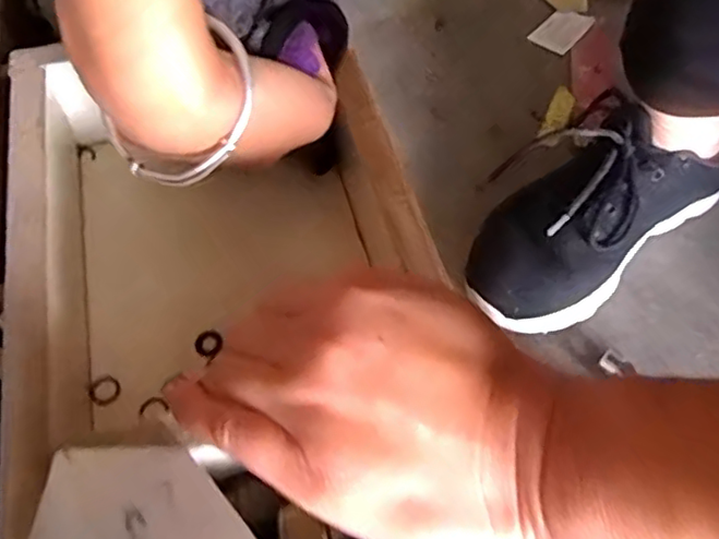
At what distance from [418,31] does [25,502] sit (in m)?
0.56

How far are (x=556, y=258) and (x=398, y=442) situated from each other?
0.28 metres

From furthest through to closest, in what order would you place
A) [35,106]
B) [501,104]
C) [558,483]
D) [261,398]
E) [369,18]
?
[369,18] > [501,104] > [35,106] > [261,398] > [558,483]

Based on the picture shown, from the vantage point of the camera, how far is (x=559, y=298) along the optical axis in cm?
44.1

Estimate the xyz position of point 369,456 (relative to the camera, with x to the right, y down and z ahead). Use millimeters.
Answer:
(3, 53, 183)

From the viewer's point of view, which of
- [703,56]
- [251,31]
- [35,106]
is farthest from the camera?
[703,56]

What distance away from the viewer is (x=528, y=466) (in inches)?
7.07

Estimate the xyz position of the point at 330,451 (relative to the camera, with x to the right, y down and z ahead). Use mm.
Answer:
(-8, 52, 184)

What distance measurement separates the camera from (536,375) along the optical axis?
0.629ft

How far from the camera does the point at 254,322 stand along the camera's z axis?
22.3 cm

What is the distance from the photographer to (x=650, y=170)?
420 millimetres

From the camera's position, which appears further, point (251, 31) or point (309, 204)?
point (309, 204)

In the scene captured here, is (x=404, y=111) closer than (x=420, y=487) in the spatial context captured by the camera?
No

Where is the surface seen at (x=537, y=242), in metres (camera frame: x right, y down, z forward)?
(0.121, -0.018, 0.441)

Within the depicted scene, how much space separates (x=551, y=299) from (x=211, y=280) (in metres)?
0.23

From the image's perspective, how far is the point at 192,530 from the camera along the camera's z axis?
0.584 ft

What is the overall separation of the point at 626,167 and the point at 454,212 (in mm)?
140

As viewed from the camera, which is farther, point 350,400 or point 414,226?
point 414,226

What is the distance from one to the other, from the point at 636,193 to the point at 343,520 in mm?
325

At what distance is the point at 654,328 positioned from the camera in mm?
454

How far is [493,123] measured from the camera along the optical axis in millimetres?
564

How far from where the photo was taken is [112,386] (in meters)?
0.29

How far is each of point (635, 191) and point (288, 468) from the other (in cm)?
32.8
